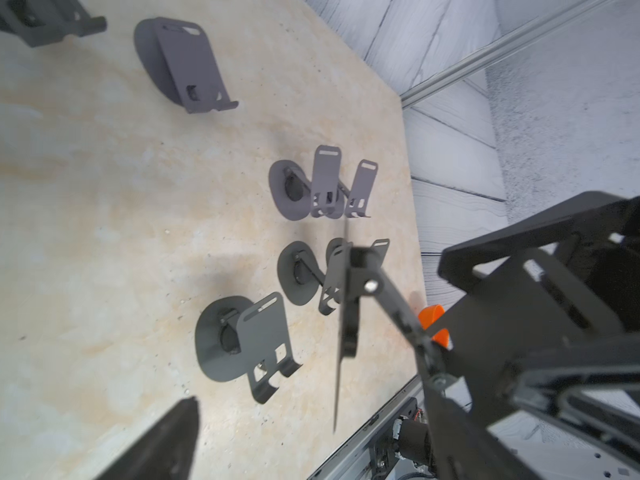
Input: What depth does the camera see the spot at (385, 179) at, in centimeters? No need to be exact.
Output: Roughly 68 centimeters.
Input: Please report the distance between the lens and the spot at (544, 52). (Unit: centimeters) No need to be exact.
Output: Roughly 66 centimeters.
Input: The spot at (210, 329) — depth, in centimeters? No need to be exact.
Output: Roughly 27 centimeters.
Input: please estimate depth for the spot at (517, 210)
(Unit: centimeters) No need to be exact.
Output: Roughly 67 centimeters.
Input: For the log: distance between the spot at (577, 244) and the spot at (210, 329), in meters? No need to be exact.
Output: Roughly 0.28 meters.
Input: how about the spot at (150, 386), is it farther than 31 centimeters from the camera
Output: No.
